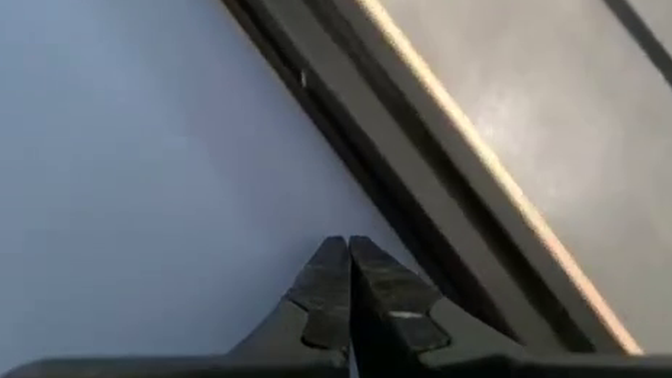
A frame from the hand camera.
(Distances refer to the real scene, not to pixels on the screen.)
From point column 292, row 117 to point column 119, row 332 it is 6.2 centimeters.
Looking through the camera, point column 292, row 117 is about 11.5 centimeters away.
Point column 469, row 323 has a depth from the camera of 6.9 centimeters.
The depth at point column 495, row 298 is 10.7 centimeters.
